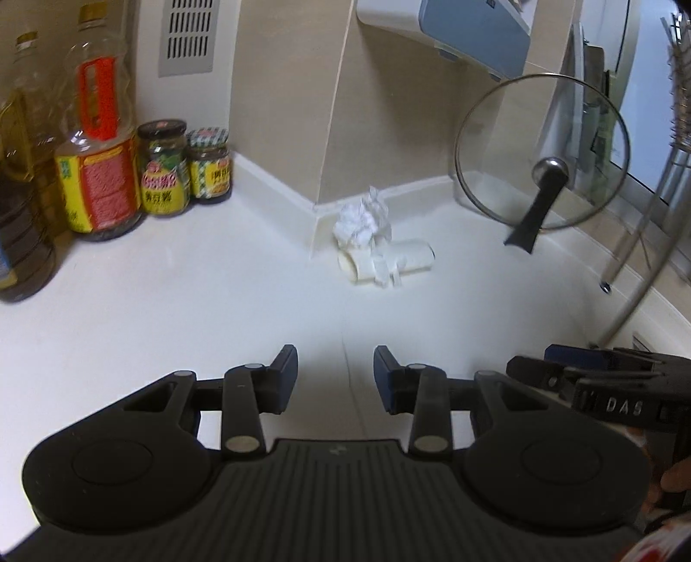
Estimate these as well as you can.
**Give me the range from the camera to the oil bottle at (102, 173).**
276 millimeters

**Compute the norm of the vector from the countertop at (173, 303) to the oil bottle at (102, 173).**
174 millimeters

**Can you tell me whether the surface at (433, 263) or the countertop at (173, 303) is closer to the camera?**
the countertop at (173, 303)

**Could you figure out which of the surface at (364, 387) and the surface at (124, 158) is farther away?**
the surface at (124, 158)

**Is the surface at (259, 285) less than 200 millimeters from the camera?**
nope

